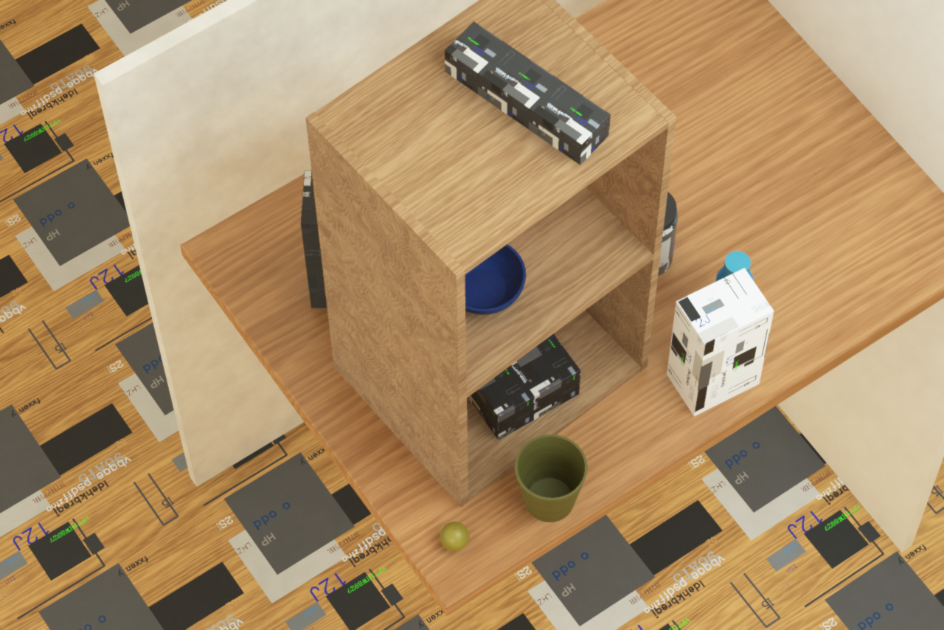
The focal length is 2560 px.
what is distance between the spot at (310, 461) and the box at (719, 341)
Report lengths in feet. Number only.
4.1
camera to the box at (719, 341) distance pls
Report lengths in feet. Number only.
9.4
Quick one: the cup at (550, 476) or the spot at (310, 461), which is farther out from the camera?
spot at (310, 461)
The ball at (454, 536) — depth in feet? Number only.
9.6
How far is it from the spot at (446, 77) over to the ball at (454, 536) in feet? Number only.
1.9
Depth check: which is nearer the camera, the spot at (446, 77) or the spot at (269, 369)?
spot at (446, 77)
